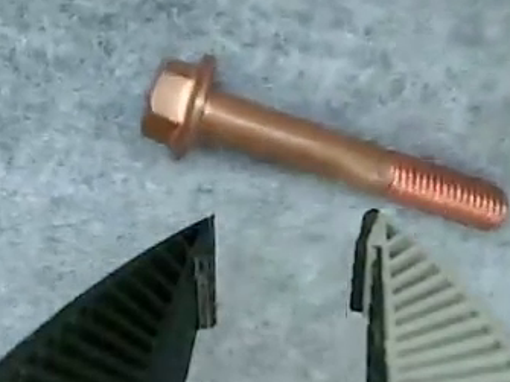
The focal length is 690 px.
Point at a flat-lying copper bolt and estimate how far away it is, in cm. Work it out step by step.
Position in the image: (318, 143)
Edges: (148, 95), (449, 167)
Apparent size = sqrt((449 - 148)^2 + (167 - 95)^2) = 309 px
Real size: about 6.0 cm
Distance = focal length * real size / apparent size = 690 * 6.0 / 309 = 13.4 cm
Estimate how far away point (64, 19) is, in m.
0.128
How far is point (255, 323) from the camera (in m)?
0.156
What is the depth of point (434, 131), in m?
0.137
